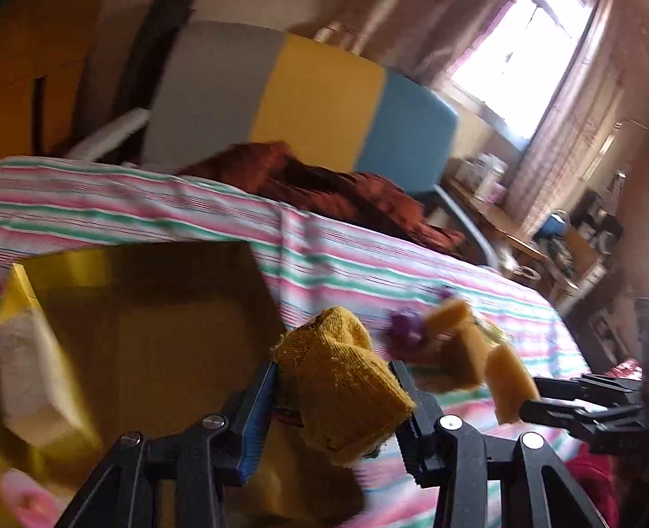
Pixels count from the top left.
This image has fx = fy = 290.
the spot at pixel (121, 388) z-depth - 7.1 inches
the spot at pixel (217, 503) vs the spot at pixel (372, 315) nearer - The spot at pixel (217, 503)
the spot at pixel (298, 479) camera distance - 7.1 inches
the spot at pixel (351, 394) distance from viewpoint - 3.1 inches
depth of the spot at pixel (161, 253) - 10.2 inches
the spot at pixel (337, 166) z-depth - 38.6 inches
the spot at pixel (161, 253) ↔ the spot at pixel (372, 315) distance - 10.3 inches
